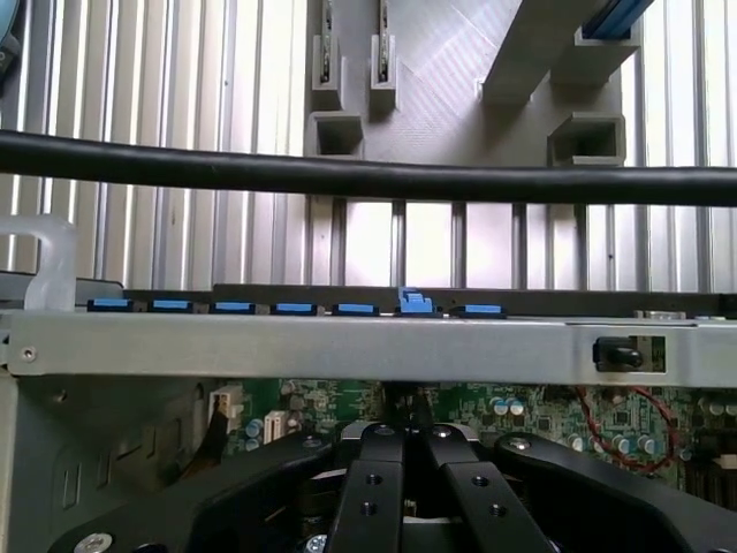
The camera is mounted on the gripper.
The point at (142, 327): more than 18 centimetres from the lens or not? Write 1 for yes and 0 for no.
0

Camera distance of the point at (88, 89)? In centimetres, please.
31.0 centimetres.

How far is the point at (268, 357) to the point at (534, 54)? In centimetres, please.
22.1 centimetres.

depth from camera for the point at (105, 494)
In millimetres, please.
174 millimetres.

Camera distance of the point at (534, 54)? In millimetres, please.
243 millimetres.

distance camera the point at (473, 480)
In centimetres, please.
8.9 centimetres.

